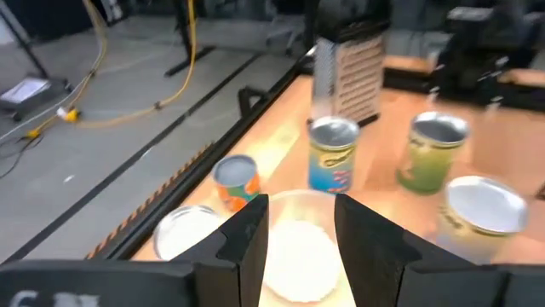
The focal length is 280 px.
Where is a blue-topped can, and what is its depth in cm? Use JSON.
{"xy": [334, 131], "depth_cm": 37.5}
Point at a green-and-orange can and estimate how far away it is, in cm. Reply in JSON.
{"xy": [235, 175], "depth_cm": 39.1}
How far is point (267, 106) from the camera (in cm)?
59.9
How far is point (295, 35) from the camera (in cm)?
339.0
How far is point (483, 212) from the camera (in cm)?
26.0
